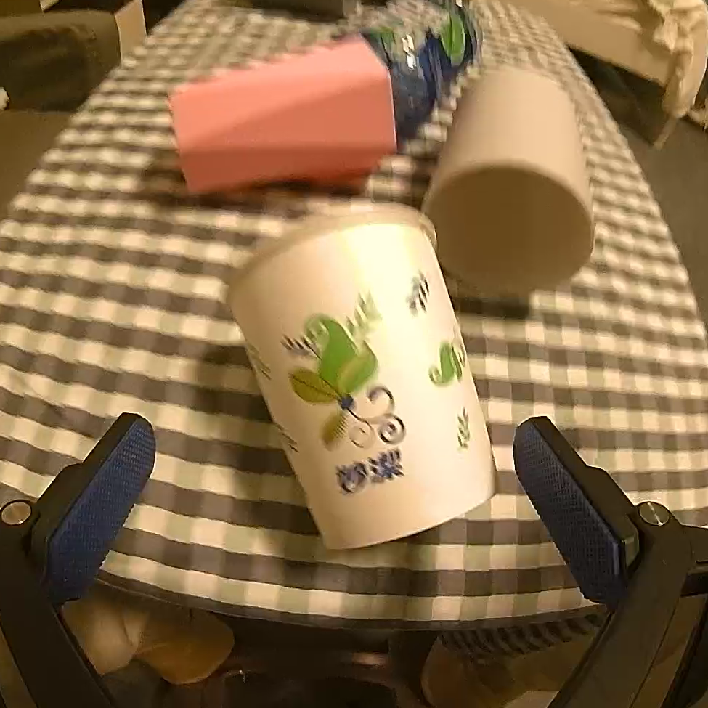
[request] Teleop here, how wide is the paper cup located at (343,311) so I can set the jaws? Round it. Tell me briefly.
[reply] The paper cup located at (343,311) is approximately 2 inches in width.
